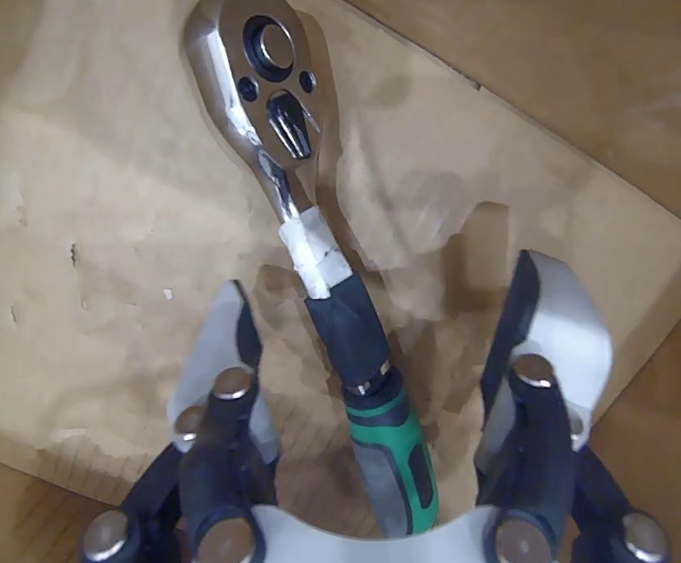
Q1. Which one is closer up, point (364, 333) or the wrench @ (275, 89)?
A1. the wrench @ (275, 89)

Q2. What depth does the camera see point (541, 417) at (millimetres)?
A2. ~74 mm

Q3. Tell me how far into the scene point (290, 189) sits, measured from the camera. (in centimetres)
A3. ~11.4 cm

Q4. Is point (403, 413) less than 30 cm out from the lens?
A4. yes

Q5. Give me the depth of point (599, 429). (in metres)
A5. ~0.155 m

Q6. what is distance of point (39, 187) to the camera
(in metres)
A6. ~0.141 m

